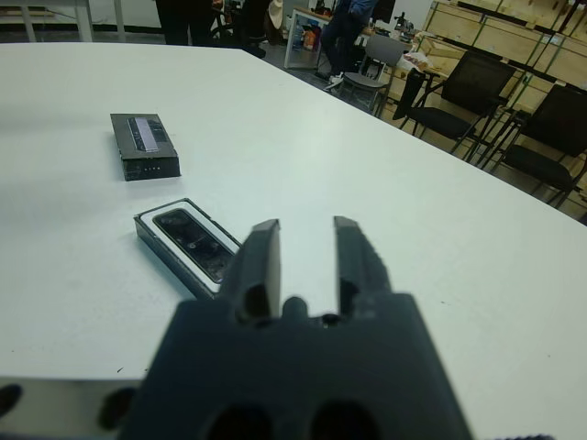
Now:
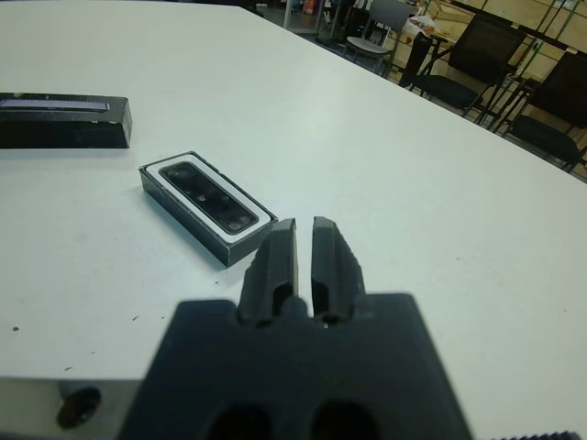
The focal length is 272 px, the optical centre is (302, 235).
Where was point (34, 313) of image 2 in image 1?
[24, 364]
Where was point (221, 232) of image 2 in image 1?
[207, 281]
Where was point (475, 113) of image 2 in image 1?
[469, 142]
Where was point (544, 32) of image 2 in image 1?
[533, 66]
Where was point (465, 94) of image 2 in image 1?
[458, 126]
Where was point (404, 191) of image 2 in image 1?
[392, 231]
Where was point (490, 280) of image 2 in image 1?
[475, 324]
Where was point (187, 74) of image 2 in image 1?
[187, 117]
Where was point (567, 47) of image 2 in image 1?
[556, 79]
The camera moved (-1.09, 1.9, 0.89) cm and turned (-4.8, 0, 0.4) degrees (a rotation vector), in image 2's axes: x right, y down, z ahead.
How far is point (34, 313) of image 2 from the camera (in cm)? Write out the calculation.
In image 1: (24, 364)
Lens distortion: too large to triangulate
Depth by eye ≈ 14.5 cm
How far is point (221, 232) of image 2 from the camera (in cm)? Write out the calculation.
In image 1: (207, 281)
Lens distortion: small
Corrected for the turn = (207, 281) rotated by (4.8, 0, -0.4) degrees = (208, 258)
Shift in y = 258 - 232 = 26 px
Pixels from centre = 258 - 235 = 23 px
Depth = (focal length * move down - pixels from centre * move ahead) / shift = (272 * 1.9 - 23 * 0.89) / 26 = (516.8 - 20.47) / 26 = 496.33 / 26 = 19.1 cm
